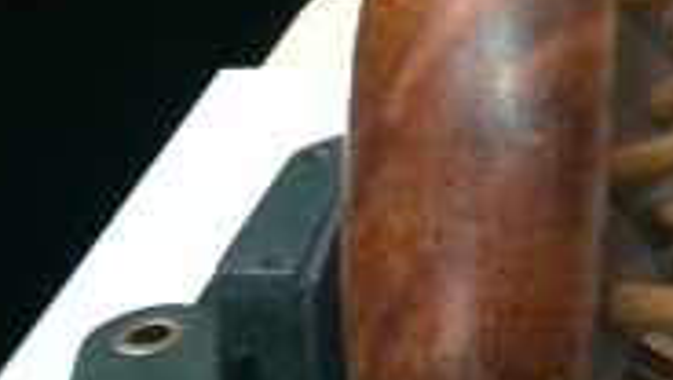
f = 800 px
Query: Report the depth value at the spot at (144,202). Answer in m. Reply in plain English.
Result: From the viewpoint of this photo, the spot at (144,202) is 0.51 m away.
Query: depth of the spot at (129,82)
Answer in m. Reply in plain English.
Result: Measured from the camera, the spot at (129,82) is 1.29 m away.
Query: How far does the camera sit from the spot at (195,140) in m? Reply in plain English.
Result: The spot at (195,140) appears at a camera distance of 0.52 m.
Query: distance the spot at (144,202) and the spot at (74,20)
Answer in m. Reply in plain English.
Result: The distance of the spot at (144,202) from the spot at (74,20) is about 0.80 m.
Query: distance from camera to the spot at (74,20) in m? Reply in plain English.
Result: In camera coordinates, the spot at (74,20) has a depth of 1.22 m.
Query: distance from camera to the spot at (137,1) in m? Reply in plain English.
Result: In this image, the depth of the spot at (137,1) is roughly 1.28 m.
Query: When you look at this picture and think about how far things are from the camera, which would you say is nearer, the spot at (34,213) or the spot at (228,133)? Reply in plain English.
Result: In the comparison between the spot at (34,213) and the spot at (228,133), the closer to the camera is the spot at (228,133).
